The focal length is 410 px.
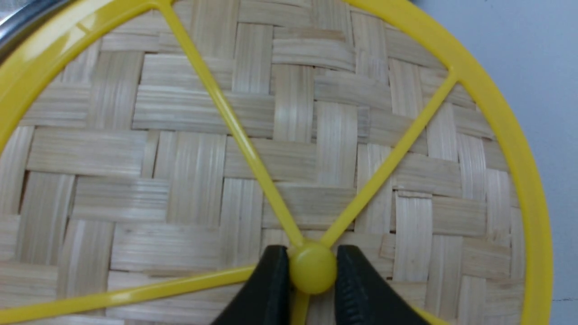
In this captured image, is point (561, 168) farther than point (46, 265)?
Yes

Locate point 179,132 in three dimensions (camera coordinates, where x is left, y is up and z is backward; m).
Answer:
(0.035, 0.011, -0.121)

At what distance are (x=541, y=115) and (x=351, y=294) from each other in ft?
0.656

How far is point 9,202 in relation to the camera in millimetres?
111

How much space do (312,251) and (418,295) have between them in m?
0.036

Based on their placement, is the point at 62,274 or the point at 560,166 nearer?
the point at 62,274

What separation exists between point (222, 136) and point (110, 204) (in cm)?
3.7

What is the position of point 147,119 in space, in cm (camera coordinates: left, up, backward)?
(4.4, 1.5, -12.1)

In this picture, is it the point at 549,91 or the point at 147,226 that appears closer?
the point at 147,226

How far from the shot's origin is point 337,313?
110mm

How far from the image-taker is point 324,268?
10.4cm

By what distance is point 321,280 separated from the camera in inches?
4.09

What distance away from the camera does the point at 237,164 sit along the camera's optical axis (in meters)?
0.118

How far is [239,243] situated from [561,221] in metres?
0.199

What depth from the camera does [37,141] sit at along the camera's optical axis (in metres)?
0.118

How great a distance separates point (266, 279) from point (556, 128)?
0.209 m

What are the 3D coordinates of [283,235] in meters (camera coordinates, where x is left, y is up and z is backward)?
(0.004, -0.018, -0.112)

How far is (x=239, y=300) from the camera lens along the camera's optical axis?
3.36 inches

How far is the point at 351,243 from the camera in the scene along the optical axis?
117 millimetres

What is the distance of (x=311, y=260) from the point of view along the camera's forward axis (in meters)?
0.104

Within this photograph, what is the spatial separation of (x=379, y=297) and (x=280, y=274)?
2.4 centimetres
